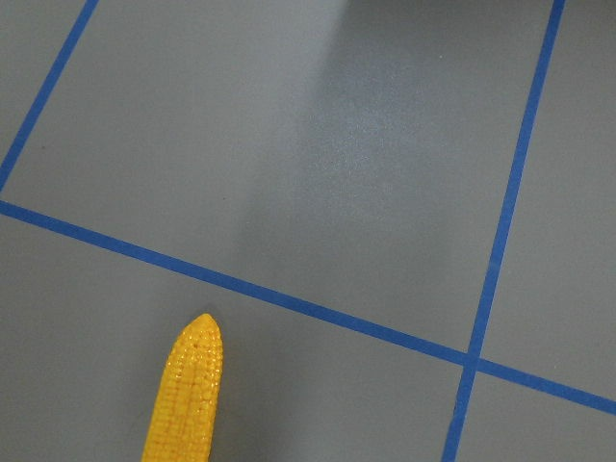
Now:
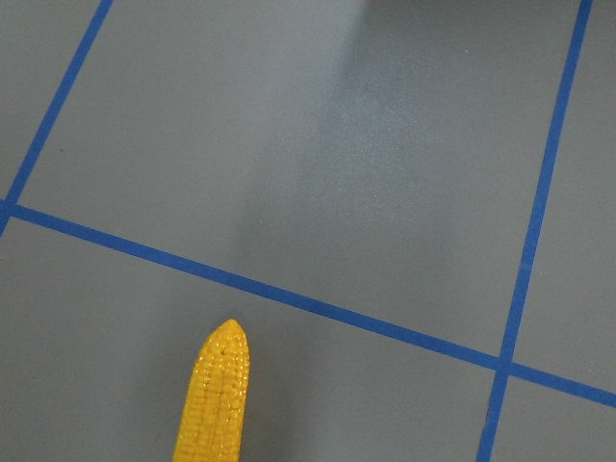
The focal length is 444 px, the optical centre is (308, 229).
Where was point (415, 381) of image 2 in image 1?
[385, 376]
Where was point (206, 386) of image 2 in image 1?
[178, 377]
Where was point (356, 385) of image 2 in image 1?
[328, 379]
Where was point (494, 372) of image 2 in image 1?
[462, 367]
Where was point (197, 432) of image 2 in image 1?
[168, 423]
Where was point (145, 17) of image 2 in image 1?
[128, 19]
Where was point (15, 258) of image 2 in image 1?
out of view
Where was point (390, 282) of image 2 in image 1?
[362, 279]
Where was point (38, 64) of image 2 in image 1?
[21, 62]
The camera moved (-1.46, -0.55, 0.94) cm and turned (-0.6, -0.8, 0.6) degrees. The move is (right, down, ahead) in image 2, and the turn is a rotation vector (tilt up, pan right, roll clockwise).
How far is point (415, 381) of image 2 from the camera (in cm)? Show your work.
In image 1: (385, 376)
Lens distortion: small
Without the rotation = (385, 376) rotated by (0.6, 0.8, -0.6) degrees = (393, 370)
Shift in x = 393 - 415 = -22 px
Pixels from centre = 393 - 308 = 85 px
Depth = (focal length * move right - pixels from centre * move ahead) / shift = (444 * (-1.46) - 85 * 0.94) / (-22) = (-648.24 - 79.9) / (-22) = -728.14 / (-22) = 33.1 cm
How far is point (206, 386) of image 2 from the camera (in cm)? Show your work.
In image 1: (178, 377)
Lens distortion: small
Without the rotation = (178, 377) rotated by (0.6, 0.8, -0.6) degrees = (187, 373)
Shift in x = 187 - 206 = -19 px
Pixels from centre = 187 - 308 = -121 px
Depth = (focal length * move right - pixels from centre * move ahead) / shift = (444 * (-1.46) - (-121) * 0.94) / (-19) = (-648.24 - (-113.74)) / (-19) = -534.5 / (-19) = 28.1 cm
